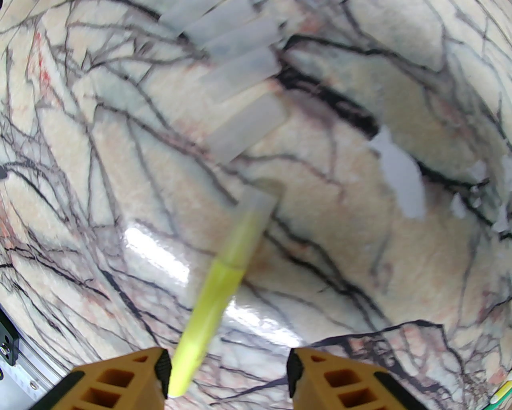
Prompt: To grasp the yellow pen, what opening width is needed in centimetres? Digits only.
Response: 1.5

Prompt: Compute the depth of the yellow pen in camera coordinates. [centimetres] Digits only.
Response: 11.8

